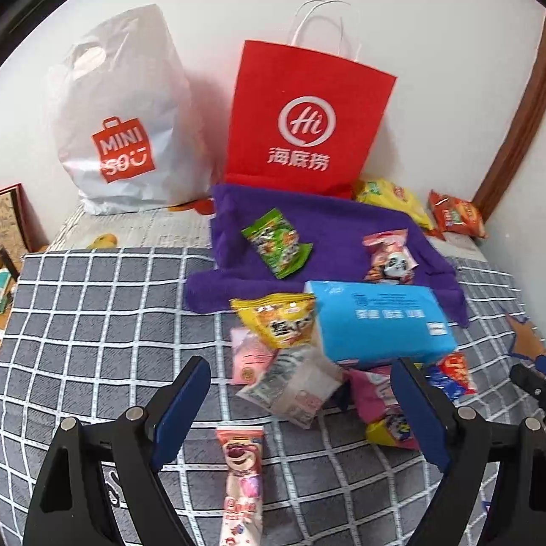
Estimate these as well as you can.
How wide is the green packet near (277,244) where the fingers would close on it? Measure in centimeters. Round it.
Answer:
I'd say 5 cm.
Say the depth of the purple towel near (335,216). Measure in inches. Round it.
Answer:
About 17 in.
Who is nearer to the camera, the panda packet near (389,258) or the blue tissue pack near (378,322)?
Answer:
The blue tissue pack, by the look of it.
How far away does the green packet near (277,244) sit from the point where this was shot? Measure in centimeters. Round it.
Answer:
Around 30 cm.
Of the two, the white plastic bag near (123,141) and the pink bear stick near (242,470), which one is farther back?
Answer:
Probably the white plastic bag.
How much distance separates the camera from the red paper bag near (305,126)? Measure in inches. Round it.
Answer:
13 in from the camera.
